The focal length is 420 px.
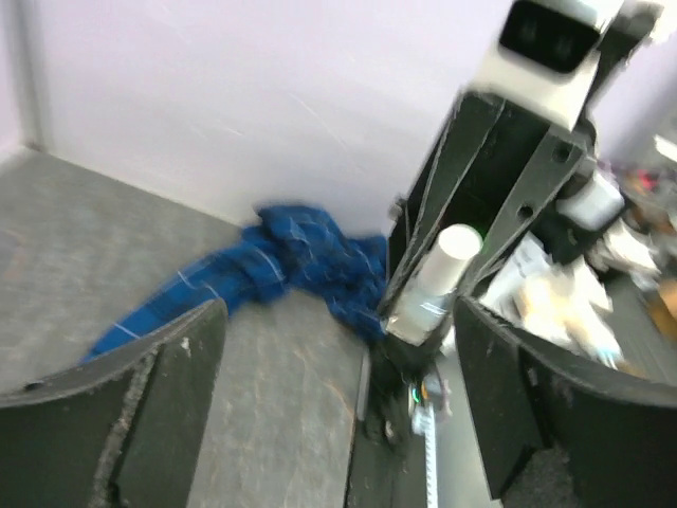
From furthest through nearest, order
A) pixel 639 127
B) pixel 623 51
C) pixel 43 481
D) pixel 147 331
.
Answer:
pixel 639 127, pixel 147 331, pixel 623 51, pixel 43 481

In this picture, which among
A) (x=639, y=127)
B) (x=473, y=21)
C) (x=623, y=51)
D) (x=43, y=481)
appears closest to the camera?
(x=43, y=481)

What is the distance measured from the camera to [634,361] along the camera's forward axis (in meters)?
2.352

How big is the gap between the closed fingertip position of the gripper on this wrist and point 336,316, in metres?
0.607

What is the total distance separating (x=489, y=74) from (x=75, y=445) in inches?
9.17

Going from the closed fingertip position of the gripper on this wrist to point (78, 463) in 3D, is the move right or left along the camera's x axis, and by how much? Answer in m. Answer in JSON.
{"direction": "left", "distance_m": 0.042}

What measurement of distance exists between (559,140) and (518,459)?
0.517ft

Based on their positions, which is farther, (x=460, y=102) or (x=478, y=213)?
(x=478, y=213)

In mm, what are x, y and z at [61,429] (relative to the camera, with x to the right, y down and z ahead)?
(-43, 27, 63)

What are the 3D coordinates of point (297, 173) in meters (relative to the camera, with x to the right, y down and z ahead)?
(-0.091, -0.159, 0.804)

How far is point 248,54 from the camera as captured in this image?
68.1 cm

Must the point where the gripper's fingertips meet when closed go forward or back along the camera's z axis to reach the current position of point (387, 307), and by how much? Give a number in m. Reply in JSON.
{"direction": "forward", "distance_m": 0.052}

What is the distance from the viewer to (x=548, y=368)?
0.086 meters

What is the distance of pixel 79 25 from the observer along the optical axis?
0.683 m

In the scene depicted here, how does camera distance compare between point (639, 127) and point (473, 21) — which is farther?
point (639, 127)

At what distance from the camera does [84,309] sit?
59.1 centimetres

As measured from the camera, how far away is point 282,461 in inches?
21.18

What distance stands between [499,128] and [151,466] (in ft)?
0.691

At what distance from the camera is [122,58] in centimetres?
70.7

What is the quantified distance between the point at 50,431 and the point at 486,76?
23.4 centimetres

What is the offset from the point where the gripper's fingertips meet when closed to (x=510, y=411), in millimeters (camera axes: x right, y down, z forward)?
(42, 19, -49)

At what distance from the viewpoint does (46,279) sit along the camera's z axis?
60.4cm

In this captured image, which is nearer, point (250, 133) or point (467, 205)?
point (467, 205)

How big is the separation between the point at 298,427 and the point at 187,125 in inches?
22.33

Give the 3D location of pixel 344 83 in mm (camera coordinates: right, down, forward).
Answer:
(-1, -288, 691)

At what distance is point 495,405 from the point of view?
109 millimetres

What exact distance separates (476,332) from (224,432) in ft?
1.652
